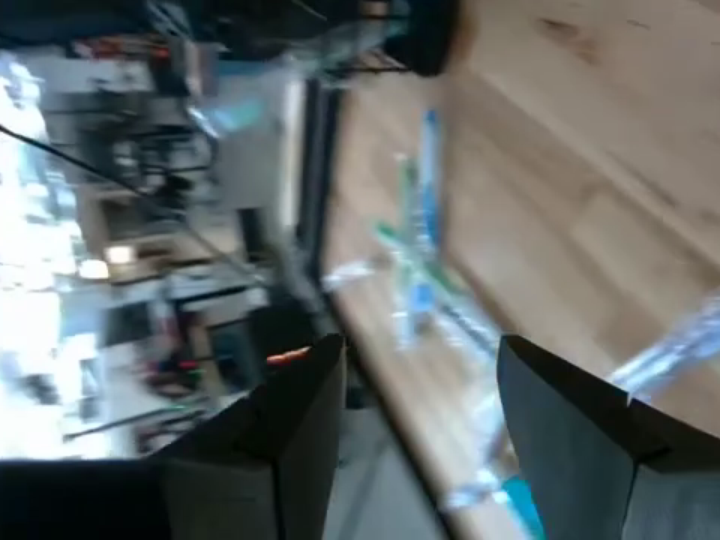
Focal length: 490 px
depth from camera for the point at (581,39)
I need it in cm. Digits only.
25.9

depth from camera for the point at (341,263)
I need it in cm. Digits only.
66.6

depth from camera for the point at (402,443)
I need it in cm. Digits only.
57.6

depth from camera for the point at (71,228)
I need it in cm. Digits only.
385.0

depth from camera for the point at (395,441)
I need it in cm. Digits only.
58.1

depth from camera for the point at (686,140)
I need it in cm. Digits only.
21.7

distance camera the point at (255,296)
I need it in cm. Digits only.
417.4

